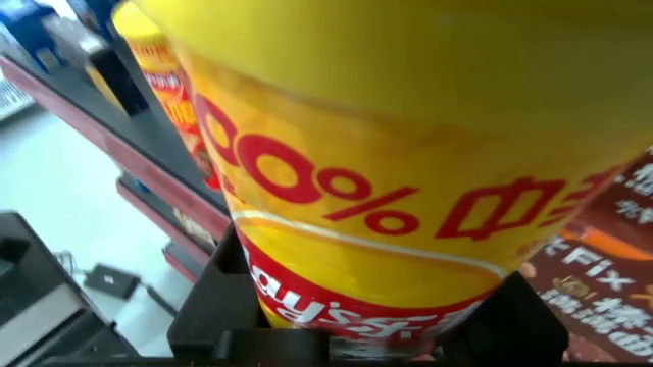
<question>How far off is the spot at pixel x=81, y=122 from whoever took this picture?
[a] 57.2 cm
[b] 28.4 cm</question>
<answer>a</answer>
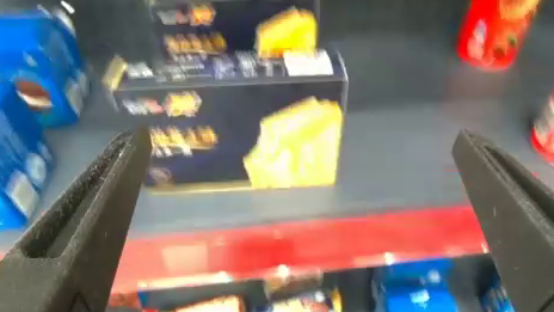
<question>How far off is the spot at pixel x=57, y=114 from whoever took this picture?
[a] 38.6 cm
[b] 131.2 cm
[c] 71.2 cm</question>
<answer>a</answer>
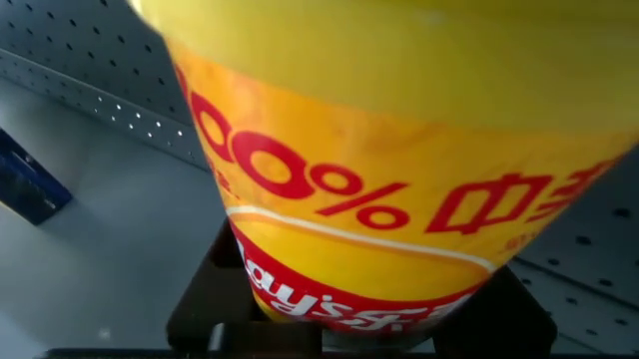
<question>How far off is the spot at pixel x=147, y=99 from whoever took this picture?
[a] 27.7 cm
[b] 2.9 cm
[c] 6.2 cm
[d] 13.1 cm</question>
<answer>a</answer>
